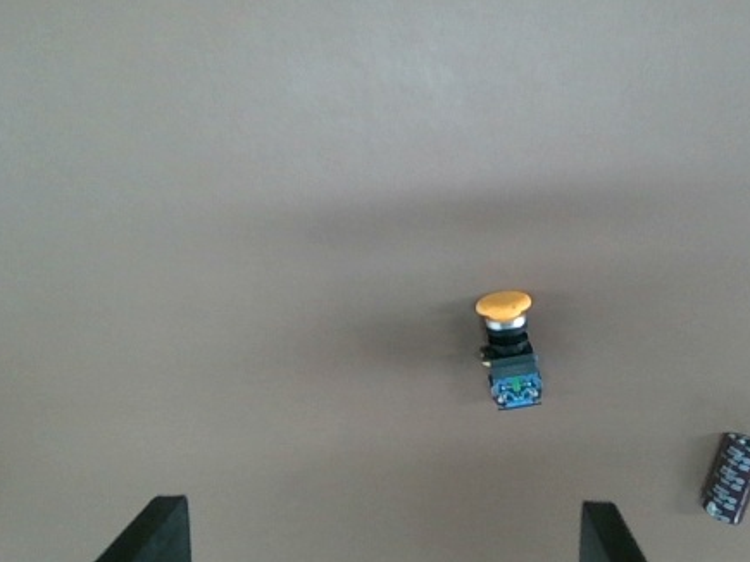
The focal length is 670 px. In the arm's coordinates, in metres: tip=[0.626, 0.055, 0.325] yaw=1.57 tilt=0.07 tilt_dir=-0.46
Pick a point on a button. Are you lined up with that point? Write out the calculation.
Button: at (511, 349)
Going straight down, the gripper lands at: (430, 275)
Gap right in the image ≈ 0.056 m
Gap up in the image ≈ -0.048 m
Image right, in the arm's axes = (cos(yaw), sin(yaw)) = (cos(1.57), sin(1.57)) = (0.001, 1.000)
Image up, in the arm's axes = (-sin(yaw), cos(yaw)) = (-1.000, 0.001)
Move = gap right × image right + gap up × image up = 0.056 × (0.001, 1.000) + (-0.048) × (-1.000, 0.001) = (0.048, 0.056) m
Target = tip + move = (0.626, 0.055) + (0.048, 0.056) = (0.674, 0.111) m
Length of the move = √(0.048² + 0.056²) = 0.074 m
Lined up (within 0.02 m)? 0.074 ≥ 0.02, so no
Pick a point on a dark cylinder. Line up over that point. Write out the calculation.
Dark cylinder: at (737, 474)
Going straight down, the gripper lands at: (430, 275)
Gap right in the image ≈ 0.223 m
Gap up in the image ≈ -0.147 m
Image right, in the arm's axes = (cos(yaw), sin(yaw)) = (cos(1.57), sin(1.57)) = (0.001, 1.000)
Image up, in the arm's axes = (-sin(yaw), cos(yaw)) = (-1.000, 0.001)
Move = gap right × image right + gap up × image up = 0.223 × (0.001, 1.000) + (-0.147) × (-1.000, 0.001) = (0.147, 0.223) m
Target = tip + move = (0.626, 0.055) + (0.147, 0.223) = (0.773, 0.278) m
Length of the move = √(0.147² + 0.223²) = 0.267 m
Lined up before the move (within 0.02 m)? 0.267 ≥ 0.02, so no
